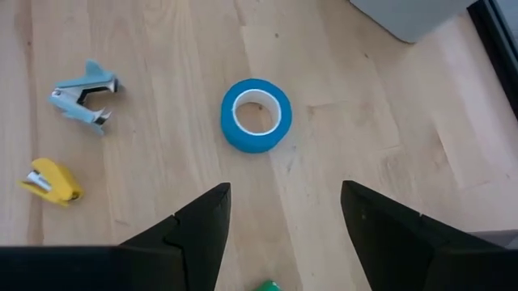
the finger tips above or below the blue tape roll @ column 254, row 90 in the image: below
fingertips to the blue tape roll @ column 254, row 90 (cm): 14.0
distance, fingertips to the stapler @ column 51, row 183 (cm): 18.3
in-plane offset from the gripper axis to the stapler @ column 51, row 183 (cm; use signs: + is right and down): [-16.4, 3.5]
